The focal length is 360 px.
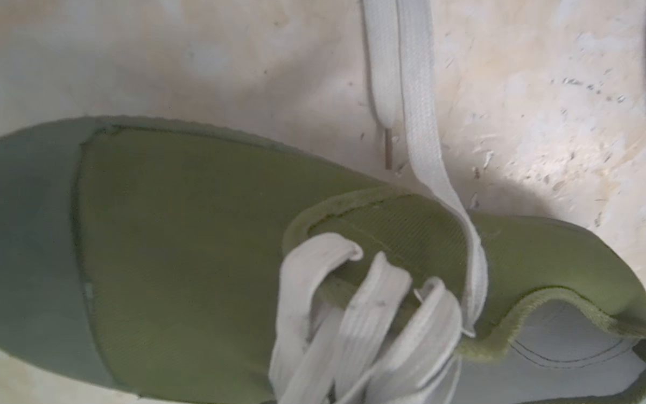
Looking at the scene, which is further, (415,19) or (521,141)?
(521,141)

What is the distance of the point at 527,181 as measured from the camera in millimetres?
169

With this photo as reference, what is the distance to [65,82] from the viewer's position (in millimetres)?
157

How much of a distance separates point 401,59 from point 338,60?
0.093ft

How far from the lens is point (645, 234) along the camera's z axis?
0.180 meters

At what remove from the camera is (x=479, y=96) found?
0.509 ft

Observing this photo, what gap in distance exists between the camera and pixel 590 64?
0.149m

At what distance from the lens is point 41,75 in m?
0.157

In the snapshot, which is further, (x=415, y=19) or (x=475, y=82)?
(x=475, y=82)

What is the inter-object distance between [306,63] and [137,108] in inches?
2.74

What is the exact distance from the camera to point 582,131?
0.160 metres

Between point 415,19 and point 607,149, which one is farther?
point 607,149

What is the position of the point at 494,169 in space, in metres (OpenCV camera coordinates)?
(0.085, -0.015, 0.167)

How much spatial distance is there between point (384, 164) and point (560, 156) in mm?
88

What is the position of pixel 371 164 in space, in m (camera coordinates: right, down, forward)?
(0.024, -0.016, 0.167)

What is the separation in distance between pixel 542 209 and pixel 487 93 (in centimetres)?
6.7

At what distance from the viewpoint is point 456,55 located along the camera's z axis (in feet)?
0.490
